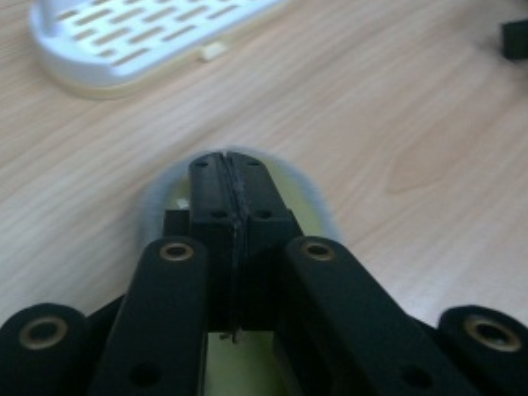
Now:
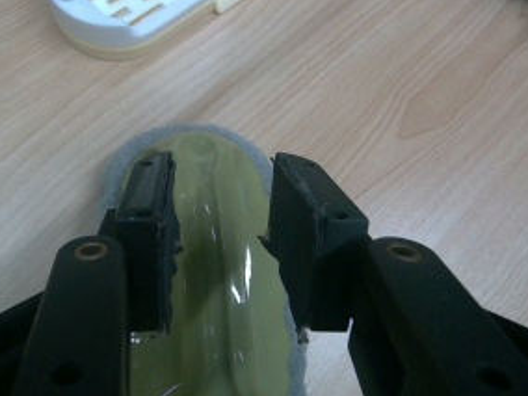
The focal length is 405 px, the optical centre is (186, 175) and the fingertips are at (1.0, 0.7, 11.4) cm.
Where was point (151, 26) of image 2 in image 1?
[135, 68]
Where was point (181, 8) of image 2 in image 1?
[166, 52]
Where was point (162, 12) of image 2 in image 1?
[147, 55]
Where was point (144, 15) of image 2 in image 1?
[129, 57]
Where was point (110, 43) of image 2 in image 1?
[92, 82]
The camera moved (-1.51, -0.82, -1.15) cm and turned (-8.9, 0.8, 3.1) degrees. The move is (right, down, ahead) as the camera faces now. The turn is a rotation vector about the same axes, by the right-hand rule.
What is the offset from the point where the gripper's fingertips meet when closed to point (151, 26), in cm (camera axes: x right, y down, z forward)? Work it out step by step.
Same point in image 1: (135, 68)
Lens distortion: small
With the camera's turn undone = (135, 68) rotated by (8.9, -0.8, -3.1) degrees = (118, 0)
Parallax in x = 118 - 151 = -33 px
Pixels from centre = 118 - 186 = -68 px
Depth = (focal length · move right - pixels from centre · move ahead) / parallax = (405 · (-1.51) - (-68) · (-1.15)) / (-33) = (-611.55 - 78.2) / (-33) = -689.75 / (-33) = 20.9 cm
Right of the camera = (x - centre x) · depth / focal length = (151 - 186) · 20.9 / 405 = -1.8 cm
Down from the camera = (y - centre y) · depth / focal length = (26 - 175) · 20.9 / 405 = -7.7 cm
From the fingertips = (right, down, depth) - fingertips = (-1.8, -7.7, 20.9) - (1.0, 0.7, 11.4) = (-2.8, -8.4, 9.5) cm
Would the fingertips close on that exact spot? no
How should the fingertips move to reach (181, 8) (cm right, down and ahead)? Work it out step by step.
Same point in image 1: (166, 52)
Lens distortion: small
With the camera's turn undone = (166, 52) rotated by (8.9, -0.8, -3.1) degrees = (150, -19)
Parallax in x = 150 - 181 = -31 px
Pixels from centre = 150 - 186 = -36 px
Depth = (focal length · move right - pixels from centre · move ahead) / parallax = (405 · (-1.51) - (-36) · (-1.15)) / (-31) = (-611.55 - 41.4) / (-31) = -652.95 / (-31) = 21.1 cm
Right of the camera = (x - centre x) · depth / focal length = (181 - 186) · 21.1 / 405 = -0.3 cm
Down from the camera = (y - centre y) · depth / focal length = (8 - 175) · 21.1 / 405 = -8.7 cm
From the fingertips = (right, down, depth) - fingertips = (-0.3, -8.7, 21.1) - (1.0, 0.7, 11.4) = (-1.3, -9.4, 9.7) cm
Would the fingertips close on that exact spot? no
